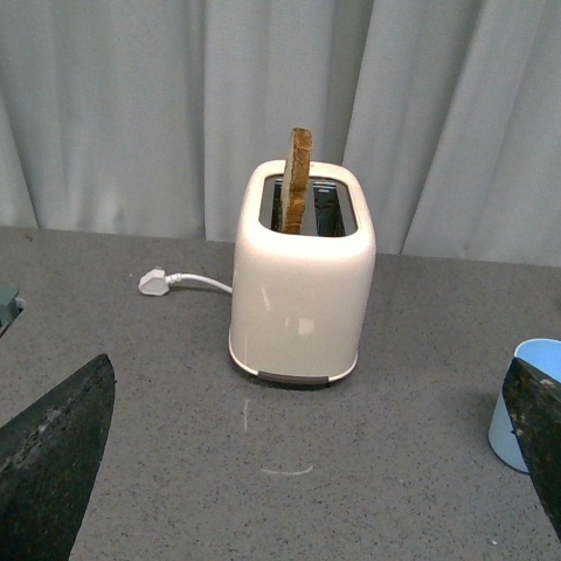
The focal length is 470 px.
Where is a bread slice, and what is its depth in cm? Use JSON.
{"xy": [300, 146], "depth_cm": 40.0}
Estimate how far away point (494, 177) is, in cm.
64.9
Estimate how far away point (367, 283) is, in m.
0.429
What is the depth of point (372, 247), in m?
0.415
